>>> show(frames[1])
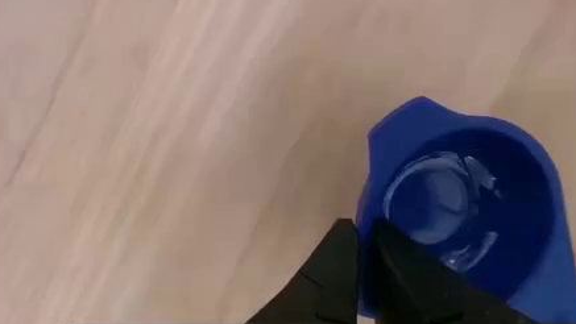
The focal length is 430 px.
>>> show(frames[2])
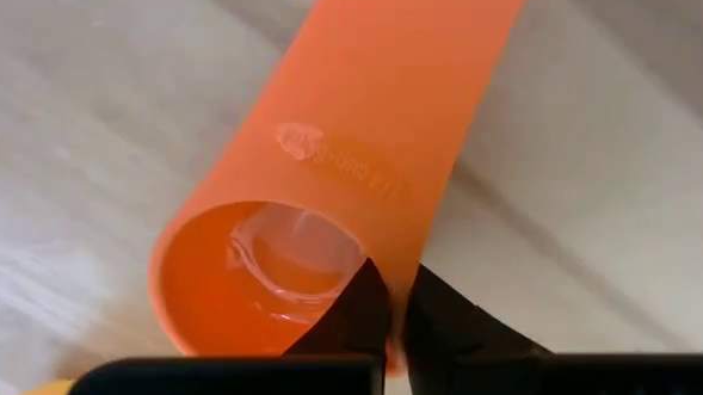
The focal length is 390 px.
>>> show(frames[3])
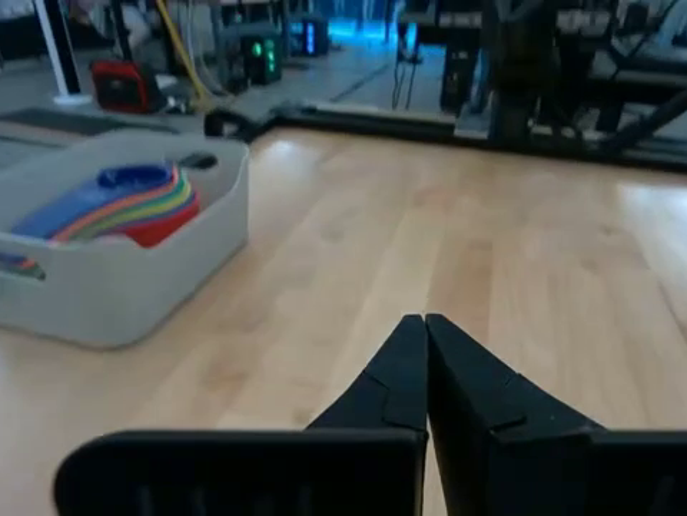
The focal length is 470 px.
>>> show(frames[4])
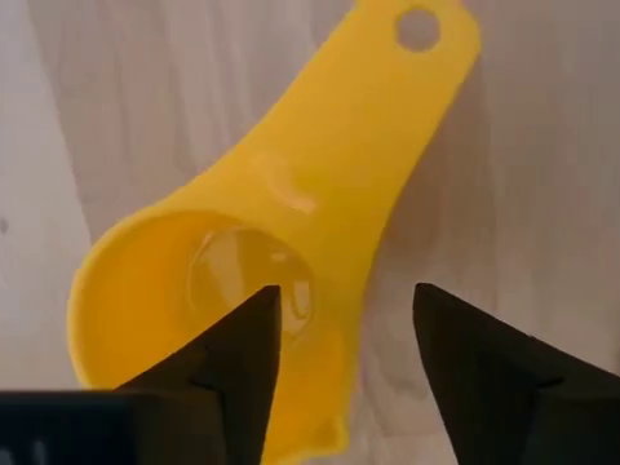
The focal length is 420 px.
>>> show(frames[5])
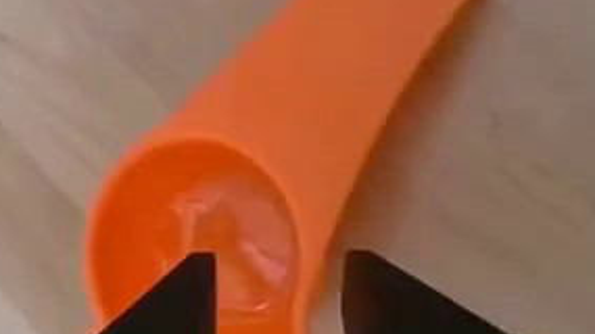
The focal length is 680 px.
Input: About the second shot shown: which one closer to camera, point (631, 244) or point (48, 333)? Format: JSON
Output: {"estimate": "point (631, 244)"}
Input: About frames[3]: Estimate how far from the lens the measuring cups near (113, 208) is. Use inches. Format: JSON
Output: {"estimate_in": 12.8}
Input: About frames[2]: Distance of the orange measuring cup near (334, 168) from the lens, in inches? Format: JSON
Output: {"estimate_in": 3.2}
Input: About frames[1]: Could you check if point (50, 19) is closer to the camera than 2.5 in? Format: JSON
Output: {"estimate": false}
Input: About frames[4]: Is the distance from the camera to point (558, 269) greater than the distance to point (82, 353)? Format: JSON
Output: {"estimate": true}
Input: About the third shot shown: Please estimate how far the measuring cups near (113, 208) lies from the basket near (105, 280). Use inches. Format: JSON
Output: {"estimate_in": 2.7}
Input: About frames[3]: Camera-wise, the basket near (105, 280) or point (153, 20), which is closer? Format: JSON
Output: {"estimate": "basket near (105, 280)"}
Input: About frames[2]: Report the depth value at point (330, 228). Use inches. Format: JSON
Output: {"estimate_in": 4.0}
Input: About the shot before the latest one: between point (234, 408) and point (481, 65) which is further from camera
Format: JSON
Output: {"estimate": "point (481, 65)"}
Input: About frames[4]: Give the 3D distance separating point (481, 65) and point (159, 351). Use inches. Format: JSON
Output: {"estimate_in": 5.0}
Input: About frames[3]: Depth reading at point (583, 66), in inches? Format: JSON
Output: {"estimate_in": 36.2}
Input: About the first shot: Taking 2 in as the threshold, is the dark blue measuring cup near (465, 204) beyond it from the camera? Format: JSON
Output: {"estimate": true}
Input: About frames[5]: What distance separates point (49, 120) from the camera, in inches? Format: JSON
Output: {"estimate_in": 8.2}
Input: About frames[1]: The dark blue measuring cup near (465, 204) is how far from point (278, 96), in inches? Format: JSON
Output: {"estimate_in": 2.4}
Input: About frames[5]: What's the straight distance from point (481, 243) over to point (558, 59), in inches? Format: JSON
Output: {"estimate_in": 1.7}
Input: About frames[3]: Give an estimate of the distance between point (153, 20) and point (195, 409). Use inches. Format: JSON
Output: {"estimate_in": 160.6}
